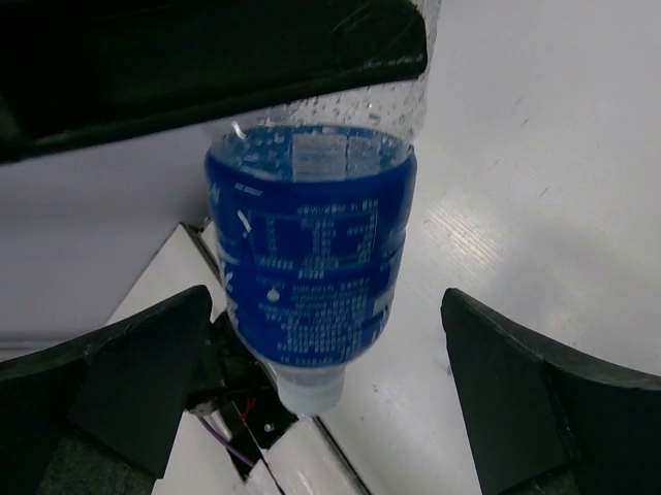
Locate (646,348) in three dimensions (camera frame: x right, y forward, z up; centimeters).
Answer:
(28.1, 36.7, -9.5)

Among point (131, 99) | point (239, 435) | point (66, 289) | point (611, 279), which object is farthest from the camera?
point (66, 289)

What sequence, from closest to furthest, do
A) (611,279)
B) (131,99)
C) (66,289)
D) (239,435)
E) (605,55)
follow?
(131,99) → (611,279) → (605,55) → (239,435) → (66,289)

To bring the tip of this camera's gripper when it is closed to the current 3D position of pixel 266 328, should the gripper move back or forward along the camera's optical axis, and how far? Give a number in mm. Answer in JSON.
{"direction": "back", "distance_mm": 21}

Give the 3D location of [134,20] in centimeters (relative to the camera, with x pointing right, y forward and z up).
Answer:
(-3.7, 7.3, 4.1)

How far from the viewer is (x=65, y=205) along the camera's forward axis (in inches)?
22.74

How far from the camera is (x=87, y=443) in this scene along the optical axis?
80mm

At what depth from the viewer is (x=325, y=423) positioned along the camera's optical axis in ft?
1.685

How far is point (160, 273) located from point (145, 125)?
71.4 centimetres

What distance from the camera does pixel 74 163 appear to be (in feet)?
1.795

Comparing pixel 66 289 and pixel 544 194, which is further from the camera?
pixel 66 289

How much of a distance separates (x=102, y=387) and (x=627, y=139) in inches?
19.33

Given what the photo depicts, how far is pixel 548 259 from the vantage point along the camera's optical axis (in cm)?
42.2

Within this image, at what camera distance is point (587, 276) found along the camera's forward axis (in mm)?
402

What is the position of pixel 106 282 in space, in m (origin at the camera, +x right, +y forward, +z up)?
(-0.415, 0.716, -0.067)

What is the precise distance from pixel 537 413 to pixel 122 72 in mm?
101

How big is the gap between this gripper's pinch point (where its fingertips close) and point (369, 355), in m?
0.375

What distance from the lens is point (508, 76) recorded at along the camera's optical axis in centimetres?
48.5

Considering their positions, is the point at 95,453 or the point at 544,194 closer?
the point at 95,453

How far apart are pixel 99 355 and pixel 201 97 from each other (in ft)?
0.189

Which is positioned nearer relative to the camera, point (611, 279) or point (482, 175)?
point (611, 279)

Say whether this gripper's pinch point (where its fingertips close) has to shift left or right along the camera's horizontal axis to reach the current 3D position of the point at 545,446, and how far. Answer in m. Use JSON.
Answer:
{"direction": "right", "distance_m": 0.043}

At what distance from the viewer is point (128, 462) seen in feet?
0.313

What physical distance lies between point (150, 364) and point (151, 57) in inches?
2.95

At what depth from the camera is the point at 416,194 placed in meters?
0.513

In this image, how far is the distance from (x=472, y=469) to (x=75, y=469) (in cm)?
43.5

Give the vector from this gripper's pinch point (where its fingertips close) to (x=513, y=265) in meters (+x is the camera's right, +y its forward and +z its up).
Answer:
(0.195, 0.289, -0.004)
